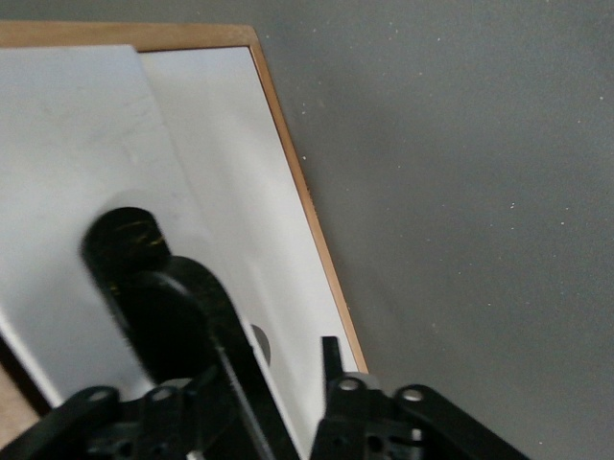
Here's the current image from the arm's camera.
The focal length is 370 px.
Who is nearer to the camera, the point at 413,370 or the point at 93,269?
That's the point at 93,269.
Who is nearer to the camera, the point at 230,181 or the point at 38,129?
That's the point at 38,129.
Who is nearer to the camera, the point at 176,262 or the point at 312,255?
That's the point at 176,262.
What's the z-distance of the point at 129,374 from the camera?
13.6 centimeters, roughly.
